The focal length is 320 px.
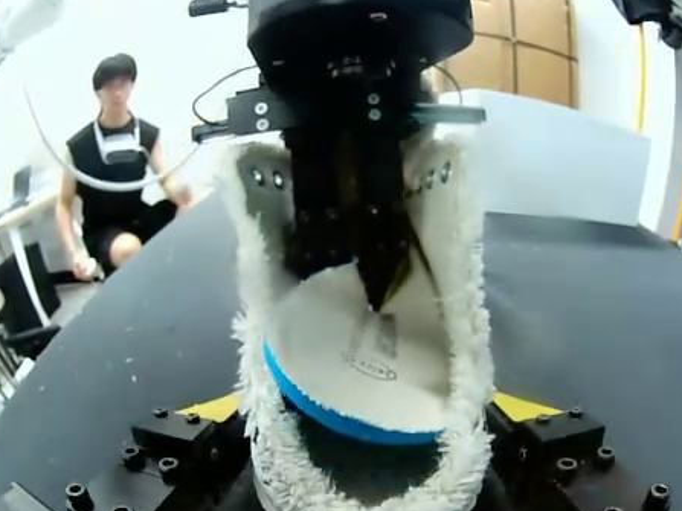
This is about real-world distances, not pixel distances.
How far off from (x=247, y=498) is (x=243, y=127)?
0.474 feet

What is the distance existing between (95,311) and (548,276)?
35.2 cm

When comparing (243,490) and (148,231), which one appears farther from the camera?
(148,231)

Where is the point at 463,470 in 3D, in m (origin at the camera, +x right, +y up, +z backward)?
(0.030, -0.054, -0.064)

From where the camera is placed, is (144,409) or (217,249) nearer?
(144,409)

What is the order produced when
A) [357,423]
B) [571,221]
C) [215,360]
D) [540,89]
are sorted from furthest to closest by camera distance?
1. [540,89]
2. [571,221]
3. [215,360]
4. [357,423]

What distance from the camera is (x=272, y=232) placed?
12.2 cm

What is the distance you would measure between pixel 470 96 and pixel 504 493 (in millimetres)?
366

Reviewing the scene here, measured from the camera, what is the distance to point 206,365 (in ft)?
0.486

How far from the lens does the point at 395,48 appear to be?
0.096 m

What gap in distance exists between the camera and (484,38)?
112.0 cm

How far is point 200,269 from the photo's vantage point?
0.812ft

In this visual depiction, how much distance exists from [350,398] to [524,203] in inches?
13.92

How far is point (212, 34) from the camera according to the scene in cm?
128.3

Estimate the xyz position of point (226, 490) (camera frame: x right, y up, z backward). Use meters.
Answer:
(-0.036, -0.068, -0.073)

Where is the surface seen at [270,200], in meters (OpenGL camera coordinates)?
(-0.029, 0.023, -0.129)

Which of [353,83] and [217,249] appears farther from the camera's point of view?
[217,249]

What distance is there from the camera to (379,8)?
0.070m

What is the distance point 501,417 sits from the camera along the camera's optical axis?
0.254 feet

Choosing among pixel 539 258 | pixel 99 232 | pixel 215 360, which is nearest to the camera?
pixel 215 360

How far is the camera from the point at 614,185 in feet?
1.028

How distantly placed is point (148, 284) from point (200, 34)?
1688mm

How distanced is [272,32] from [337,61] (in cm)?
3.1
